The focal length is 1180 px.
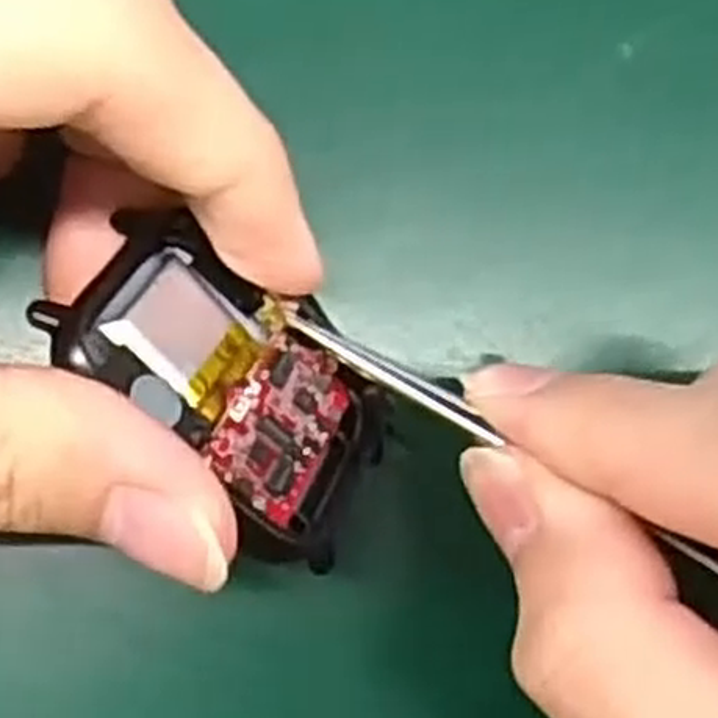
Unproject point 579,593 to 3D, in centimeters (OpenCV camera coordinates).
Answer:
(2.6, 2.7, 13.6)

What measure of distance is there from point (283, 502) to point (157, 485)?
0.024m

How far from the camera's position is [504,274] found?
17.9 cm

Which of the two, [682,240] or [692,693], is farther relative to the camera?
[682,240]

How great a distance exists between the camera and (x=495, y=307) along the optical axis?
7.03 inches

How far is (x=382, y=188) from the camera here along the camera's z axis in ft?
0.590

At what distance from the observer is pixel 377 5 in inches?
7.14

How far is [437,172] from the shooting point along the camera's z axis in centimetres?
18.1

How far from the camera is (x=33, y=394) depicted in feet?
0.428

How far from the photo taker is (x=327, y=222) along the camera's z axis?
0.178m

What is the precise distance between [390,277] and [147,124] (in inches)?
2.25

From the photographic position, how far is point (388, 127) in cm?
18.1

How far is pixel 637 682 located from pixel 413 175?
84 millimetres

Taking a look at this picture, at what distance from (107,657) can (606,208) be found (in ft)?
0.327

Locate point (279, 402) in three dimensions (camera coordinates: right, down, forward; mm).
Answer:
(-11, 6, 159)

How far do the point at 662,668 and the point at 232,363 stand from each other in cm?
6.7

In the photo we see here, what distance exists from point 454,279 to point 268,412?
3.9cm

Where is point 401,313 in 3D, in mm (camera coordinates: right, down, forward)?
(6, -7, 177)

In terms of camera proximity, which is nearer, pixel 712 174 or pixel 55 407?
pixel 55 407

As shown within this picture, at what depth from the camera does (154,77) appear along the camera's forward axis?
128mm

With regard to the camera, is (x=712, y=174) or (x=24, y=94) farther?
(x=712, y=174)
